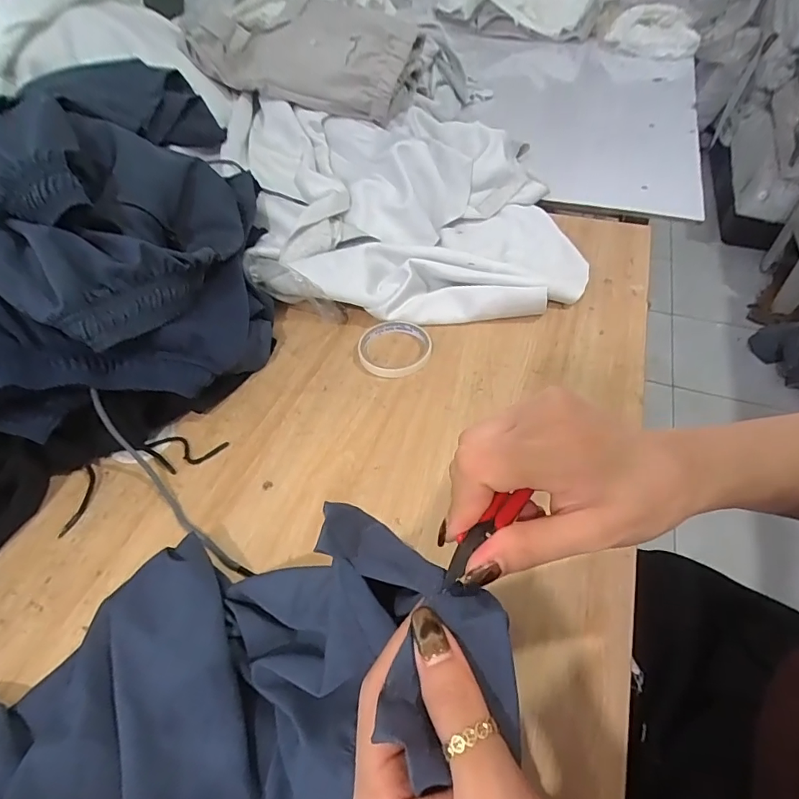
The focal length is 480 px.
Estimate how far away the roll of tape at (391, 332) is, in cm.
58.1
